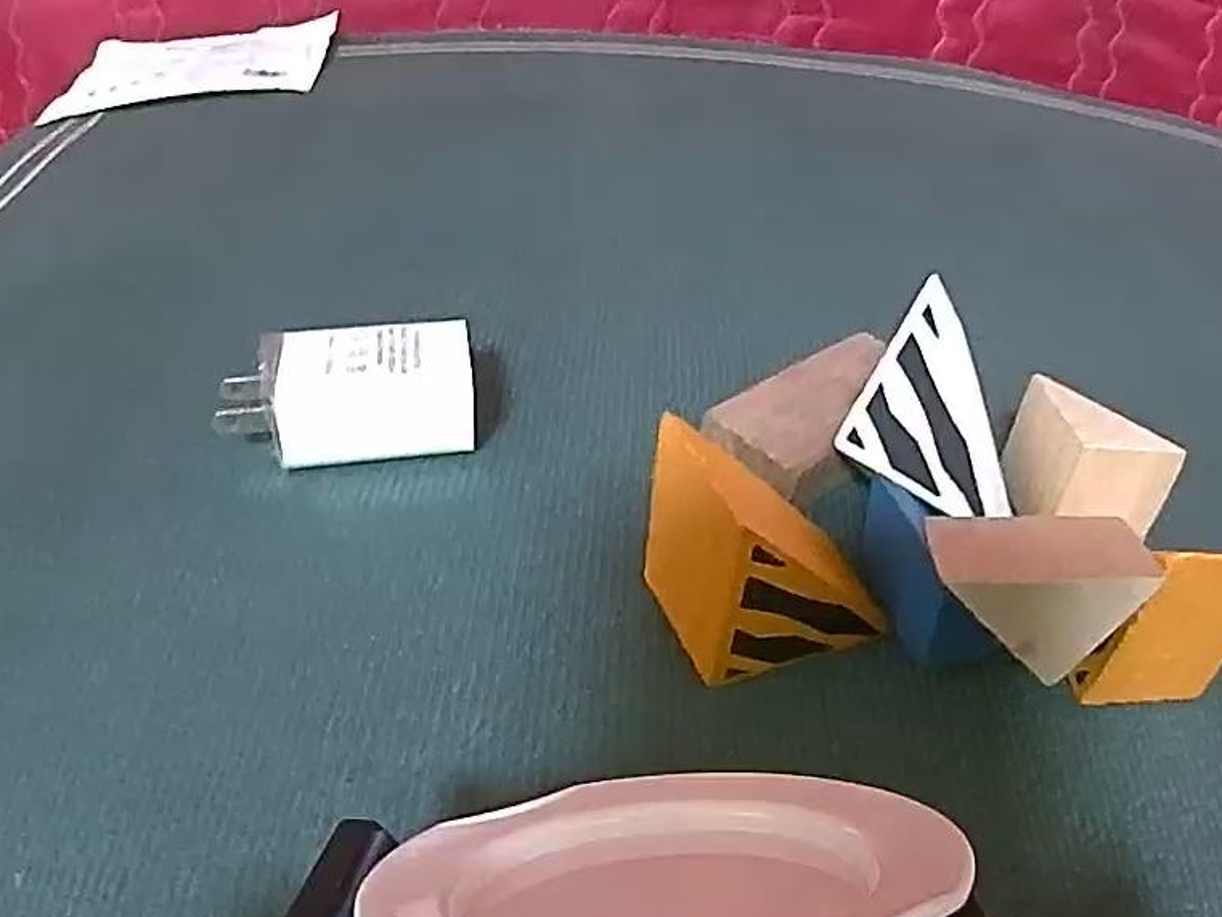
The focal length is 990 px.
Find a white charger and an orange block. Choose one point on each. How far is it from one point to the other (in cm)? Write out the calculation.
White charger: pixel (329, 397), depth: about 19.8 cm
Orange block: pixel (749, 585), depth: about 15.9 cm
Difference across the image: about 9.2 cm
Depth difference = 19.8 - 15.9 = 3.9 cm
Total distance = sqrt(difference across the image^2 + depth difference^2) = sqrt(9.2^2 + 3.9^2) = 10.0 cm
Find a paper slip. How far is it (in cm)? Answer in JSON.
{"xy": [276, 55], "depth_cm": 43.3}
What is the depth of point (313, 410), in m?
0.199
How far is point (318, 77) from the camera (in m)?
0.420
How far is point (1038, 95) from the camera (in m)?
0.490
